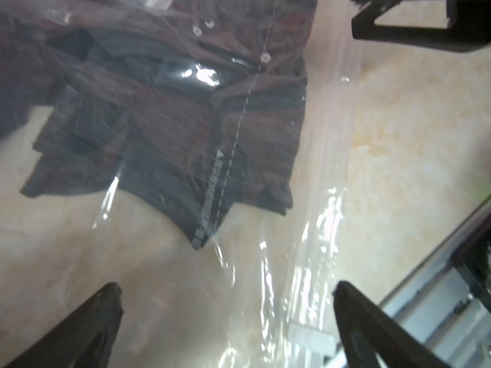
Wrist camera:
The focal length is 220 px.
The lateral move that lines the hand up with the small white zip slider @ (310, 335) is 7cm to the right.
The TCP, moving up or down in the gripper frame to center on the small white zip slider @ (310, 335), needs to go 11cm down.
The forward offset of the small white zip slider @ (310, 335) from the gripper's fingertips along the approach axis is 4cm.
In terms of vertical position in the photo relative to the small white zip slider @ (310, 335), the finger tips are further up.
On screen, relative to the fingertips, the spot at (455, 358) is lower.
